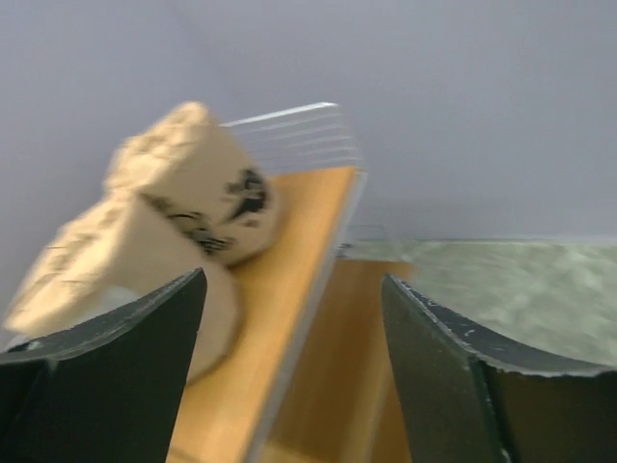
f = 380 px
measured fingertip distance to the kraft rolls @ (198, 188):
0.16 meters
